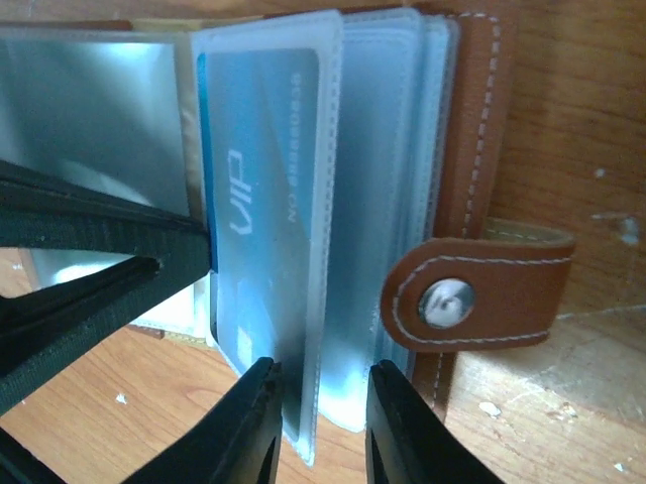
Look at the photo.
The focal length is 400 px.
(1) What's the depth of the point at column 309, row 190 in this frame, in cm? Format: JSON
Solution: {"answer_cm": 7.7}
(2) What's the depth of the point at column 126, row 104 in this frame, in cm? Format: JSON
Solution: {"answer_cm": 11.2}
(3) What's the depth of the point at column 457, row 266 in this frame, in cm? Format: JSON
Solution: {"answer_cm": 6.9}
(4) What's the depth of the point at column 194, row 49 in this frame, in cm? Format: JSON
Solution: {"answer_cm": 9.9}
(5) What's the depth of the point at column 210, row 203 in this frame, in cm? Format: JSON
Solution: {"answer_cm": 10.9}
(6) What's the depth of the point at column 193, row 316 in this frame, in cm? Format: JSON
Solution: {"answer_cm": 13.7}
